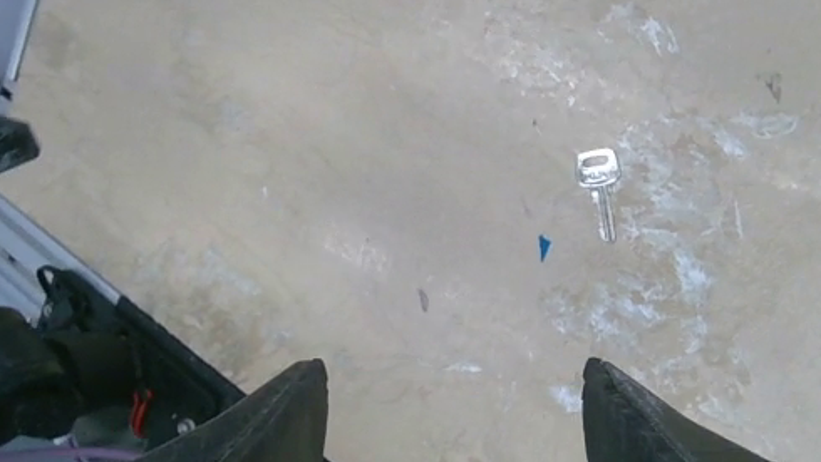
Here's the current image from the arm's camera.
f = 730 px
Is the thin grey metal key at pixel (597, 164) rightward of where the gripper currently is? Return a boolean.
True
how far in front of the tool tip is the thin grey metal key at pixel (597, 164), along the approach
Around 25.5 cm.
